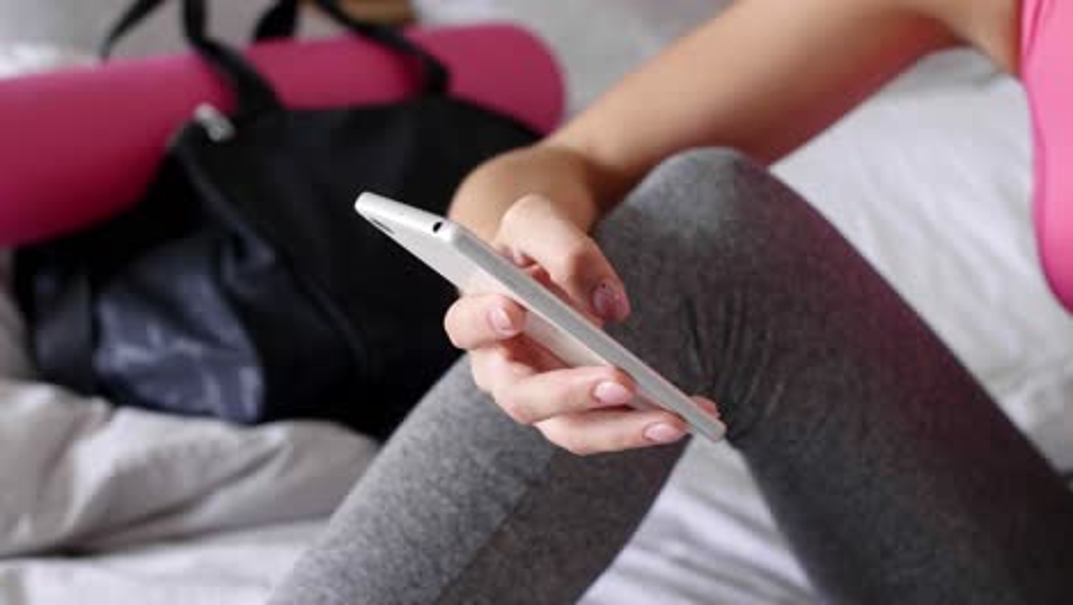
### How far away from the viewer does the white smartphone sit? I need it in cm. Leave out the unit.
60.5

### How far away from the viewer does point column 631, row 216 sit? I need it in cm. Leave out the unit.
77.2

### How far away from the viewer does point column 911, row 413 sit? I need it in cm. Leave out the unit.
79.1

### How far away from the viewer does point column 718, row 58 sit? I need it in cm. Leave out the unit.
88.3

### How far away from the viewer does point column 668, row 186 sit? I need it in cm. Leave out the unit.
78.1

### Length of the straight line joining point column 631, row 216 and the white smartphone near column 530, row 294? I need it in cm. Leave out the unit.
17.4

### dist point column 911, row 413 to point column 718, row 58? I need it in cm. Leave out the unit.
19.9

